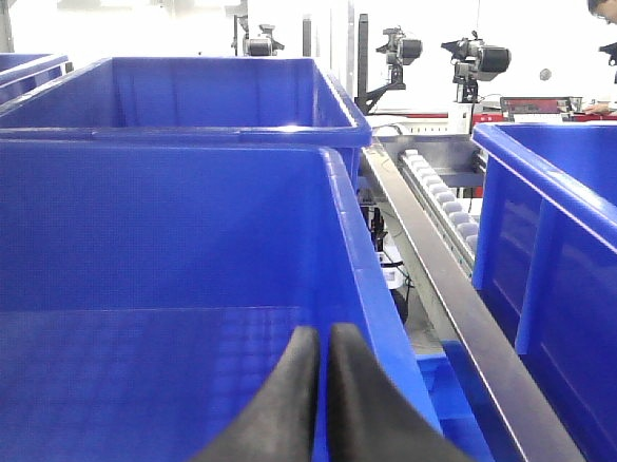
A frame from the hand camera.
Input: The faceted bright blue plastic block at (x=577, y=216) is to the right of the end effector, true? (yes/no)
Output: Yes.
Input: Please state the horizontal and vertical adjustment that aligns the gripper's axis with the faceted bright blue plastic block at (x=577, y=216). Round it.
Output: Right: 0.16 m, then down: 0.04 m.
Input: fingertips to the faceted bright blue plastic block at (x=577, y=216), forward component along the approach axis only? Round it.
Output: 0.20 m.
